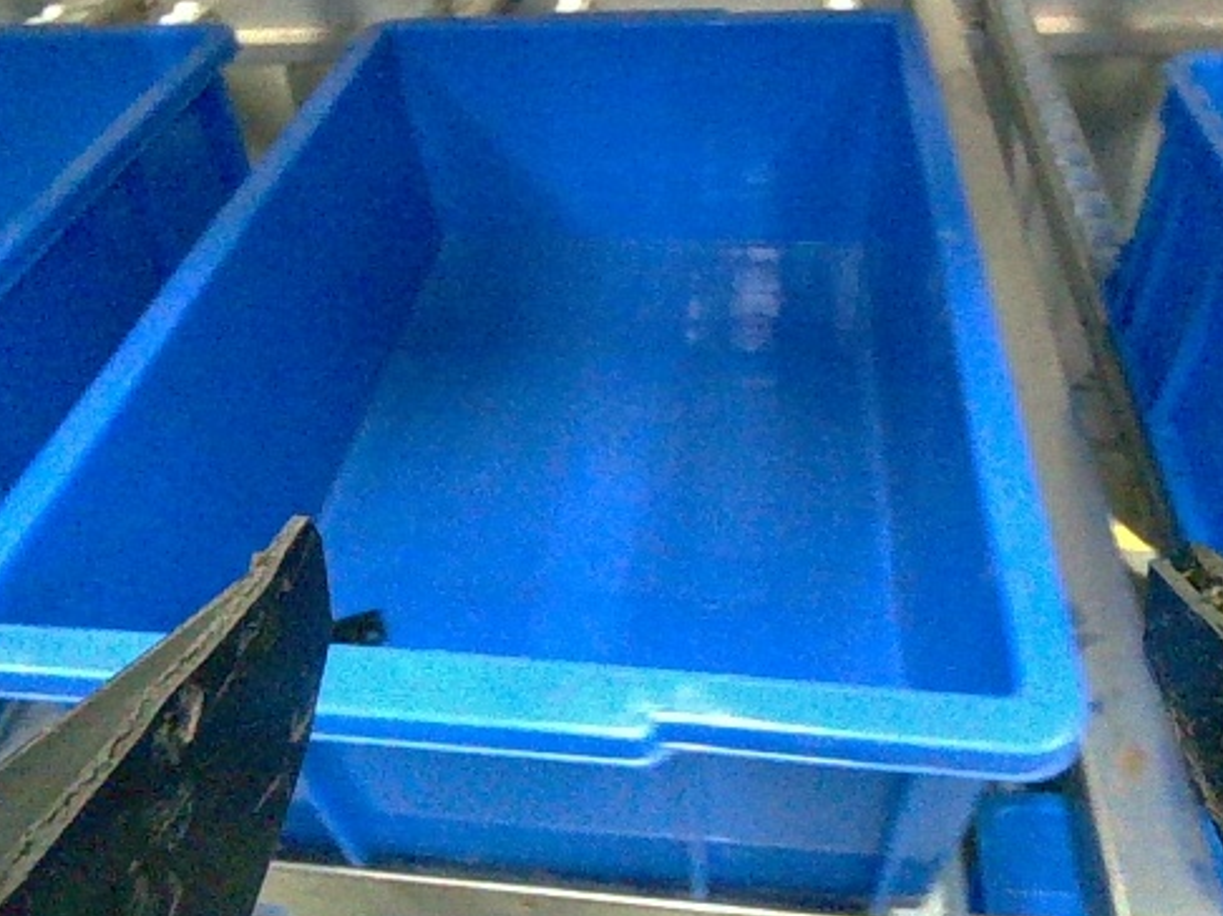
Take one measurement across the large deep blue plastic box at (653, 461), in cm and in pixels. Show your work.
Real size ≈ 35.7 cm
Edge pixels: (39, 461), (1027, 461)
Size in pixels = 1027 - 39 = 988 px
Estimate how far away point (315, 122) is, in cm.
58.7
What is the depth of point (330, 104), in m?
0.60
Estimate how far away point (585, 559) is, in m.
0.53
